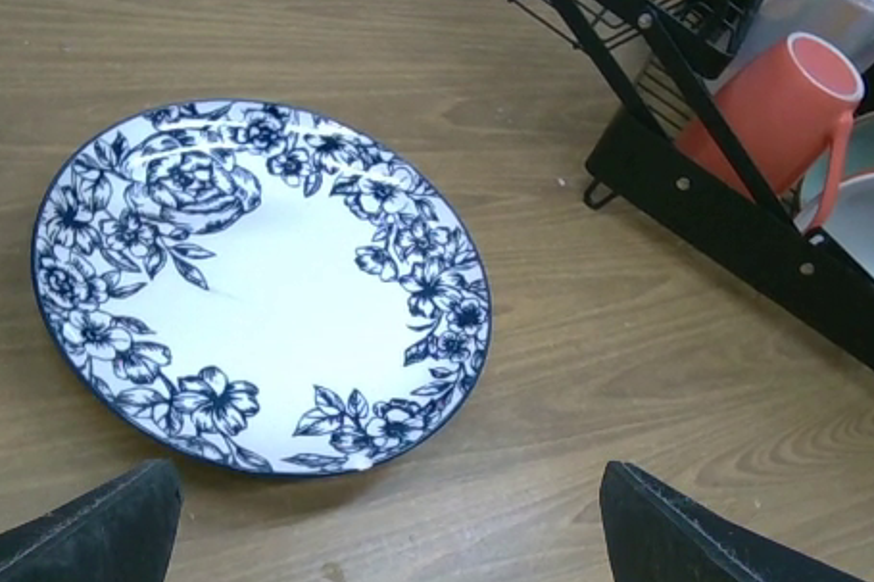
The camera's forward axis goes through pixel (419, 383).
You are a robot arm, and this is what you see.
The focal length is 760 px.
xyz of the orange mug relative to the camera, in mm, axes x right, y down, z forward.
(220, -166, 445)
